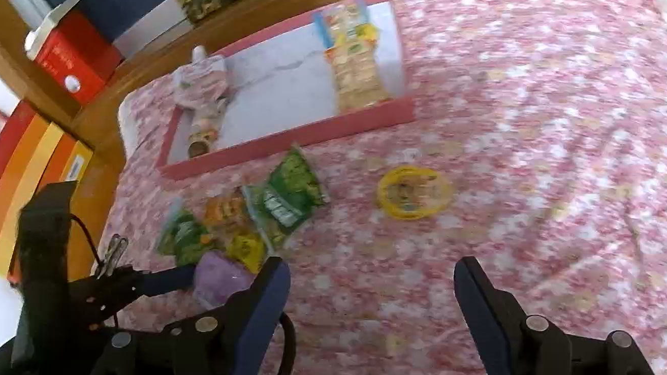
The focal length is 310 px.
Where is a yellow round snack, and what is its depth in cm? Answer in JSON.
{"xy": [410, 193], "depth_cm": 20.8}
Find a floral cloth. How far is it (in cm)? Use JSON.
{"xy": [607, 163], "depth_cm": 18.1}
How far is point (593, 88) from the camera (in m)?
0.213
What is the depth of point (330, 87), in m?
0.296
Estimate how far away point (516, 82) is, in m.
0.240
